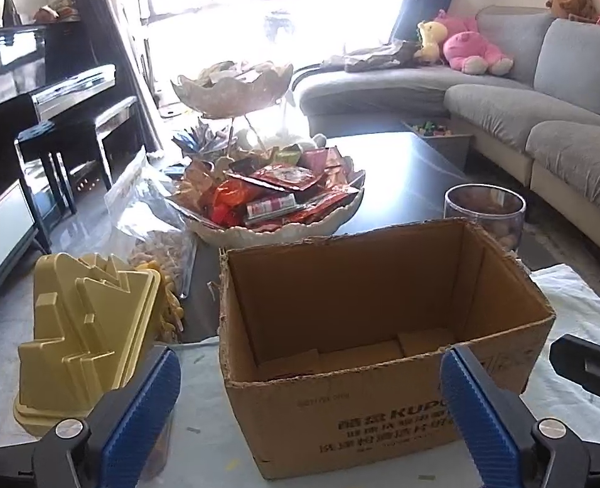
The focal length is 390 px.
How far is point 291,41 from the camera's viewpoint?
3786 millimetres

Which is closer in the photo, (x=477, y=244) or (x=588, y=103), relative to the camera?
(x=477, y=244)

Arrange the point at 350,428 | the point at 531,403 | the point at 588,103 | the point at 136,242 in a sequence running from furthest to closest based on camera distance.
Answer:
the point at 588,103, the point at 136,242, the point at 531,403, the point at 350,428

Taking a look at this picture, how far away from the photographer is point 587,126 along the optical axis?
1.005 m

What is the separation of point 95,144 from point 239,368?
185.5 cm

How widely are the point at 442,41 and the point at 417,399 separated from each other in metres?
2.544

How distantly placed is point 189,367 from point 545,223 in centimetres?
140.5

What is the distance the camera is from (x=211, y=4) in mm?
3425

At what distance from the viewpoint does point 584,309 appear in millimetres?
400

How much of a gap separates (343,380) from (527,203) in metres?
1.499

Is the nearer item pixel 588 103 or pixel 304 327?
pixel 304 327

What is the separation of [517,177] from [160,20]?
3786 mm

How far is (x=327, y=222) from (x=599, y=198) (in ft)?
2.932

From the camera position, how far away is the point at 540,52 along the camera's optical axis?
162.1 cm

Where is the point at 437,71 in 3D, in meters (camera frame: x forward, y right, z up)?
(1.931, 0.773, 0.975)

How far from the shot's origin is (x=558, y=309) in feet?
1.355

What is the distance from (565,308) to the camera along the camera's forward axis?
1.346 ft

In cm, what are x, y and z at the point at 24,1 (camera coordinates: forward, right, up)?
(166.5, -181.6, 158.7)

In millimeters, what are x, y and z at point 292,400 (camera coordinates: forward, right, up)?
(220, -5, -94)

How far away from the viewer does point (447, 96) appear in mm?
1706

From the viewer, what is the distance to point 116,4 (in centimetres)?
202.4

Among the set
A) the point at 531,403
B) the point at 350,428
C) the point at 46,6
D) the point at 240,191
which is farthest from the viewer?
the point at 46,6

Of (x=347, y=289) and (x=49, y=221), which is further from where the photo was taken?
(x=49, y=221)
